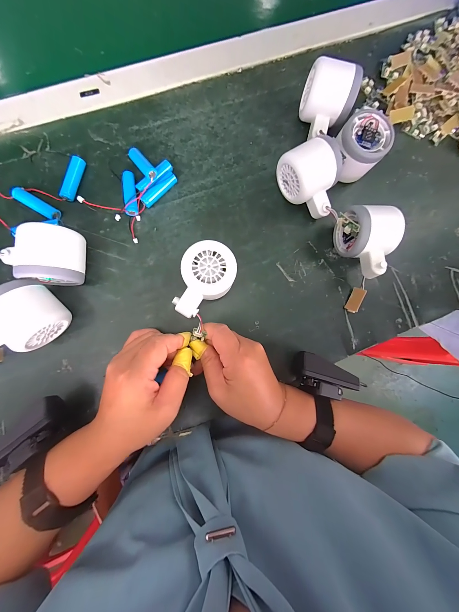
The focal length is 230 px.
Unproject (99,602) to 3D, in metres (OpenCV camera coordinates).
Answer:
(-0.093, 0.212, 0.162)

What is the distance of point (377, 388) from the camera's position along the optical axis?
104.1 centimetres

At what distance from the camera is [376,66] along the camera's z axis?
1.048 ft

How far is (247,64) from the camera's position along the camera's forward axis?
0.984 feet

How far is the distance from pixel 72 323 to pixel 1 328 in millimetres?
62

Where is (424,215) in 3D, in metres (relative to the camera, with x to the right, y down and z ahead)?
(0.269, -0.125, 0.312)

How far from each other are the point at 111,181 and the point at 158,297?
0.156m

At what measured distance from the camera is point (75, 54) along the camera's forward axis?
52.3 cm

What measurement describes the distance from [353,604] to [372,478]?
119mm

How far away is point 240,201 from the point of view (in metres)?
0.295

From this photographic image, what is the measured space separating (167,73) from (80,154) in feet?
0.504

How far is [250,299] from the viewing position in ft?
0.946

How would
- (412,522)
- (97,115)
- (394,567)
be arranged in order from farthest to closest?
(97,115) > (412,522) > (394,567)

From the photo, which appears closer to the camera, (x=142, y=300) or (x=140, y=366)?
(x=140, y=366)

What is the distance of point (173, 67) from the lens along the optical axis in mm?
290

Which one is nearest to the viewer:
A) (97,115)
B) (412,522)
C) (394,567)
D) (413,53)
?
(394,567)

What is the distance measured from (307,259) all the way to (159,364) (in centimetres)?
22.1

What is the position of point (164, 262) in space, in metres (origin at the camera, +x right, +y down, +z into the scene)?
(-0.081, -0.054, 0.281)

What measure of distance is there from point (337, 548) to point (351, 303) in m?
0.234

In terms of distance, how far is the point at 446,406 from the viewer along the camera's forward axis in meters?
1.156

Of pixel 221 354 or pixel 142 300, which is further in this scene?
pixel 142 300

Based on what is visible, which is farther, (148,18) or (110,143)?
(148,18)

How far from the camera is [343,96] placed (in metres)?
0.261
